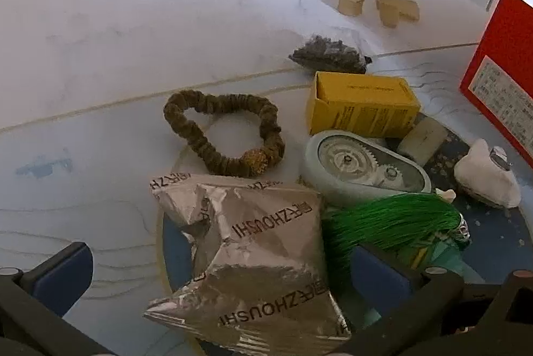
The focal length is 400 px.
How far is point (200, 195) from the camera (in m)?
0.18
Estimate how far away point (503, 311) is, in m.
0.07
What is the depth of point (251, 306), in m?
0.14
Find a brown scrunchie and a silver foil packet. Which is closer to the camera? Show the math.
Brown scrunchie: at (254, 161), depth: about 22.4 cm
Silver foil packet: at (258, 297), depth: about 14.5 cm
Depths: 14.5 < 22.4
Answer: silver foil packet
